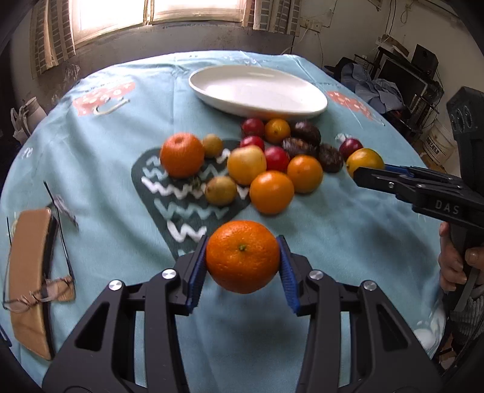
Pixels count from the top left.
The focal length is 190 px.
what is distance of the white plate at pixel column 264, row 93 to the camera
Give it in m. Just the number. 0.324
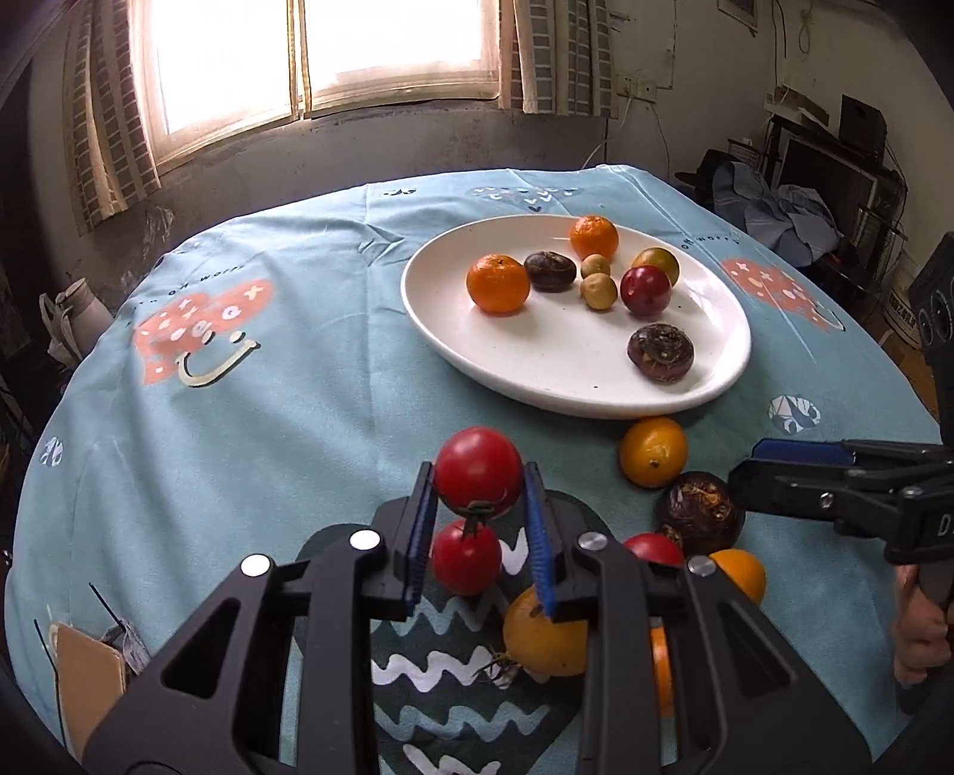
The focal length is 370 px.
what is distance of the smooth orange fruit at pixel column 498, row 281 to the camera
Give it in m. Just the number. 0.238
